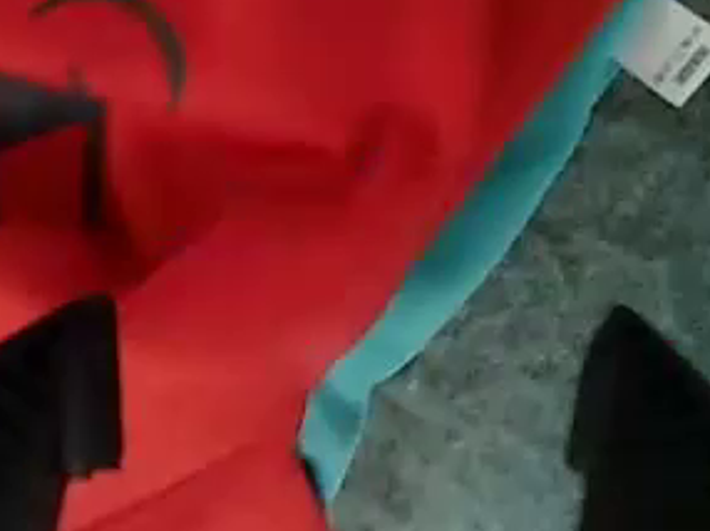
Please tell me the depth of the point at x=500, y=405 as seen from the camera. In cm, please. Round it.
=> 23cm.
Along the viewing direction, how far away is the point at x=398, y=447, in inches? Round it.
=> 9in.
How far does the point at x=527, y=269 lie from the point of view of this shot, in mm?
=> 222mm.
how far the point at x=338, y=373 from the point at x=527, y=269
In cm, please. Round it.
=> 4cm.
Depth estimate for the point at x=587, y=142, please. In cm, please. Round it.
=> 21cm.
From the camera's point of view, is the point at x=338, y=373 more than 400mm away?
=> No.
